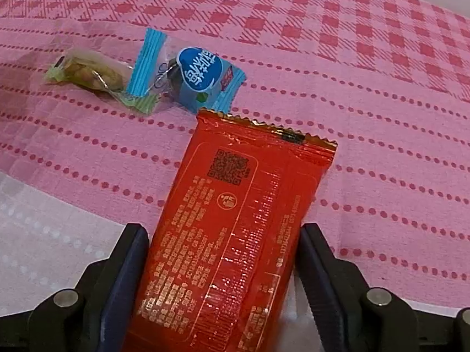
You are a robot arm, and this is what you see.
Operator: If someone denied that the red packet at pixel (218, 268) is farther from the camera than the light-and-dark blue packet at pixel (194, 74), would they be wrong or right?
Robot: Right.
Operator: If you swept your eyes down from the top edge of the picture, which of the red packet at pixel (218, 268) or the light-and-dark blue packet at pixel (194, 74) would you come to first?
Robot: The light-and-dark blue packet.
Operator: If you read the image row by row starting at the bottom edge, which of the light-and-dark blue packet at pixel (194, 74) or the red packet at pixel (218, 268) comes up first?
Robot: The red packet.
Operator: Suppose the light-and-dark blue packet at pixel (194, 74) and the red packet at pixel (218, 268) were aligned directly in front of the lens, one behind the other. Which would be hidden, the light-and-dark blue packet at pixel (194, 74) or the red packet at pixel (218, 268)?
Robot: The light-and-dark blue packet.
